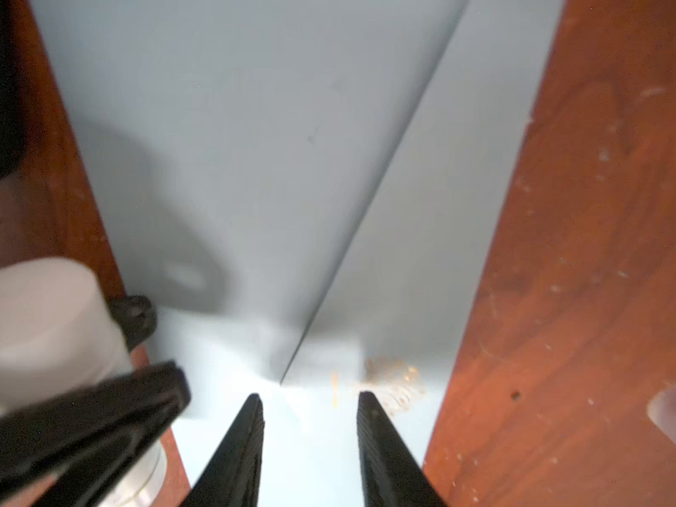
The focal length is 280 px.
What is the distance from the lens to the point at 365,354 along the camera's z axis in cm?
10.2

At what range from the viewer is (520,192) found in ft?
0.259

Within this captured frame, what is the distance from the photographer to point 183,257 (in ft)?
0.276

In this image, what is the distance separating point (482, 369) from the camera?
0.108 metres

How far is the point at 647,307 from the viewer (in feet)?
0.317

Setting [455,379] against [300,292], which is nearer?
[300,292]

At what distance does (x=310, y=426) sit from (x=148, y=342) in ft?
0.239

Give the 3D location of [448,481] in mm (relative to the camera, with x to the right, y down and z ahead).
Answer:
(51, 100, 142)

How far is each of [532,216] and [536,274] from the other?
0.018 metres

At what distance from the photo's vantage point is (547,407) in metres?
0.118

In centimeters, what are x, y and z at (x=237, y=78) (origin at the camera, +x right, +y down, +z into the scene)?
(-2.4, -3.8, 6.3)

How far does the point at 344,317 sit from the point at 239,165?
0.054 m

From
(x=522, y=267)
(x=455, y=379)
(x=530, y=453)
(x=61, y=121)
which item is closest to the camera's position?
(x=61, y=121)

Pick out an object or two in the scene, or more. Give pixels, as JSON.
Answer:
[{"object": "glue stick", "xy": [31, 324]}]

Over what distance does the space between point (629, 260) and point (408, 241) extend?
2.46 inches

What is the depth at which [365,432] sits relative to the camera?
8.5cm

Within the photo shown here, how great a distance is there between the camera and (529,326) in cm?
9.9

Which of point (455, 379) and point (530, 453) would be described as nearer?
point (455, 379)
